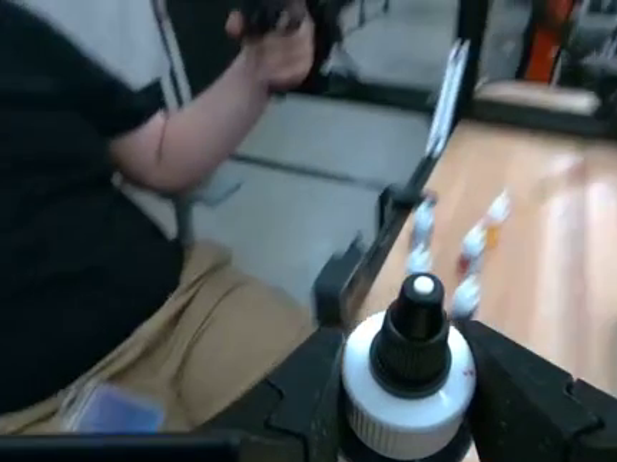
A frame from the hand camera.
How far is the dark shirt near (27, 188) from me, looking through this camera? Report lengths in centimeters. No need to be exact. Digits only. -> 51
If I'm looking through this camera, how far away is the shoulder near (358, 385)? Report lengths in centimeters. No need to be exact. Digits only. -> 9
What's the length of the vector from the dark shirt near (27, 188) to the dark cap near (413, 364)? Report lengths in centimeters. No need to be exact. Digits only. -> 58
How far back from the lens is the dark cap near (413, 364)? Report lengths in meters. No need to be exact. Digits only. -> 0.08
